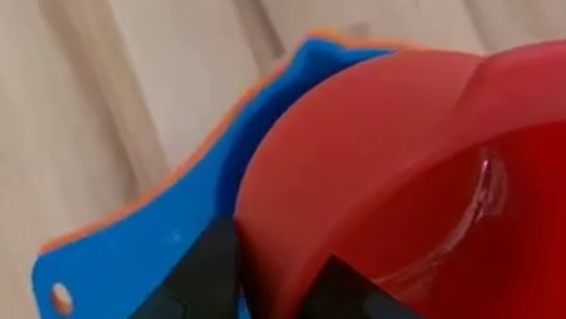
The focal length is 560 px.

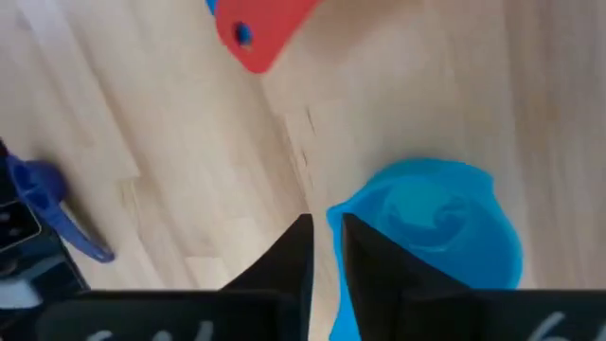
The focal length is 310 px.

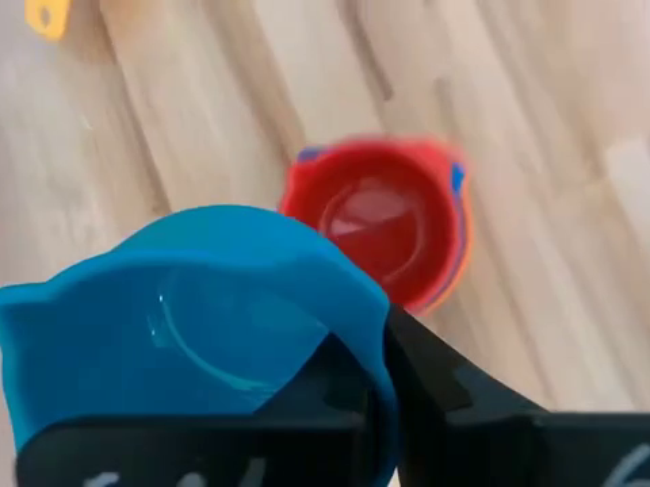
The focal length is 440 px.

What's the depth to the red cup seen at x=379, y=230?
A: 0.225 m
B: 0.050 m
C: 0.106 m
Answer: A
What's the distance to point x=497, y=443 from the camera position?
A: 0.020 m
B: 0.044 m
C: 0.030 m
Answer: B
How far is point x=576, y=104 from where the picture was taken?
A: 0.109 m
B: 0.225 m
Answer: B
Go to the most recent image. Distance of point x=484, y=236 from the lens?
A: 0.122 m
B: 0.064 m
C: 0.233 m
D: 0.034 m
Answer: C
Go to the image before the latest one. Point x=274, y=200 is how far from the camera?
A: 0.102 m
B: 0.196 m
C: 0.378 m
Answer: B
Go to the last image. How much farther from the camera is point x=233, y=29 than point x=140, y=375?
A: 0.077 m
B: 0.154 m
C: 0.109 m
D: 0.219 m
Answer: B
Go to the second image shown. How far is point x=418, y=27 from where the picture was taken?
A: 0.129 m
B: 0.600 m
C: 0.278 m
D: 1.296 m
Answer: A
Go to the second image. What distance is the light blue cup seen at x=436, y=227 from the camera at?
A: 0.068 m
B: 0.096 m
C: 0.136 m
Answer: C
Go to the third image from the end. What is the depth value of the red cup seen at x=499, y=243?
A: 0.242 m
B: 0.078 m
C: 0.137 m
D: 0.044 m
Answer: C
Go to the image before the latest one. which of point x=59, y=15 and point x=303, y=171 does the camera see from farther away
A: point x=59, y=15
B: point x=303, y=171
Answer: A
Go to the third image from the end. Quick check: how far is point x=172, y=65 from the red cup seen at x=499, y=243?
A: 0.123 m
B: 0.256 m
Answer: A
